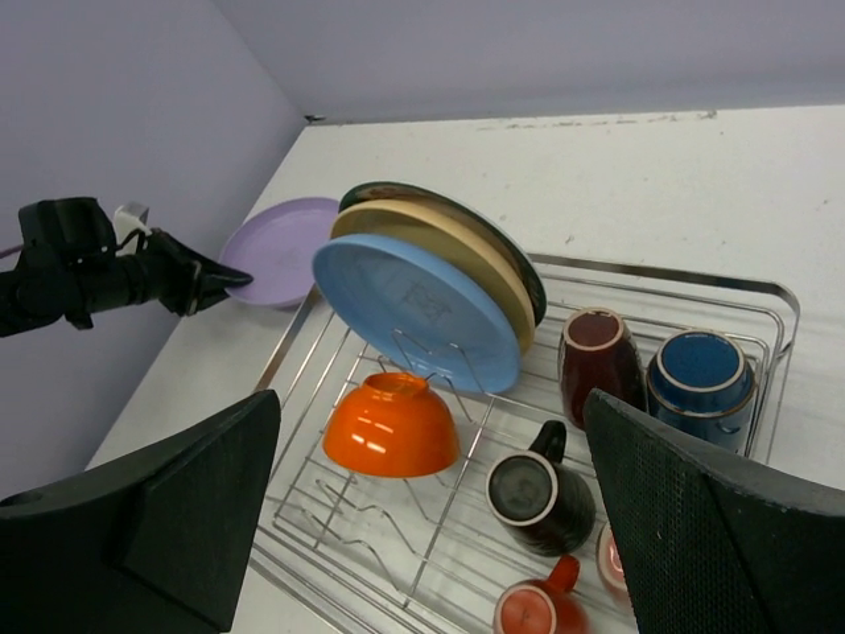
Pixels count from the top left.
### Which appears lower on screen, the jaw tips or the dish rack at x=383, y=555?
the dish rack at x=383, y=555

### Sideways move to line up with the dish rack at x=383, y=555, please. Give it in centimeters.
left 4.3 cm

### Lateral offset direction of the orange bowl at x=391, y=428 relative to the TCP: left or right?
left

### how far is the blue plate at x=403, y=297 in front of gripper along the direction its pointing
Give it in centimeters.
approx. 22.3 cm

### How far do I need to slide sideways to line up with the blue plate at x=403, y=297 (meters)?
left 0.024 m

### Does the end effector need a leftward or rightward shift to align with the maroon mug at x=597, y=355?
right

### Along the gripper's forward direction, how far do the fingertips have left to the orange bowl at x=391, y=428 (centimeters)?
approx. 11.0 cm

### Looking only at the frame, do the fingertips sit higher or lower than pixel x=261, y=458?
higher

